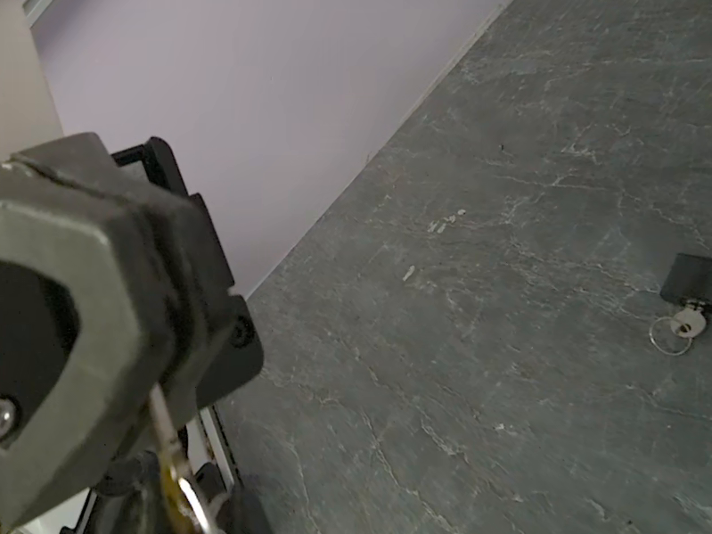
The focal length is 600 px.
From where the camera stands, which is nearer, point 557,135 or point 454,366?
point 454,366

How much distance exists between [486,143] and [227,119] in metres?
0.266

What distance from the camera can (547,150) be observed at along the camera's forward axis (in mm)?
563

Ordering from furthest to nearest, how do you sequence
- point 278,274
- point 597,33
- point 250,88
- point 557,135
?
point 278,274, point 250,88, point 597,33, point 557,135

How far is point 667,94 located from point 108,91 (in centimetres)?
49.1

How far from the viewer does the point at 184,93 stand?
624mm

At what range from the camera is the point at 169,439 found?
91mm

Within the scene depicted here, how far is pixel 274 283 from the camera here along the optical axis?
2.270ft

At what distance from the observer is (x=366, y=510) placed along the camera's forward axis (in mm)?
477

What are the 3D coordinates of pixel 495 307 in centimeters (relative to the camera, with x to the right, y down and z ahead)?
(9.7, 2.5, 50.7)

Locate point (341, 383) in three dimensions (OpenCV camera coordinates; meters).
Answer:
(-0.018, 0.093, 0.555)

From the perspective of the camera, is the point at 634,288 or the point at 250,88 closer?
the point at 634,288

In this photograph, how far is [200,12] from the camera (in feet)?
1.979

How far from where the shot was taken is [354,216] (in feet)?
2.205

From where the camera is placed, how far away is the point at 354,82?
71.0 centimetres

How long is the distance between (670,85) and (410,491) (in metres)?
0.344

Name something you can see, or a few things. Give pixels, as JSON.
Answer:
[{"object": "key", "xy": [161, 422]}]

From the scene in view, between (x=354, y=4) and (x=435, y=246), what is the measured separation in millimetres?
285
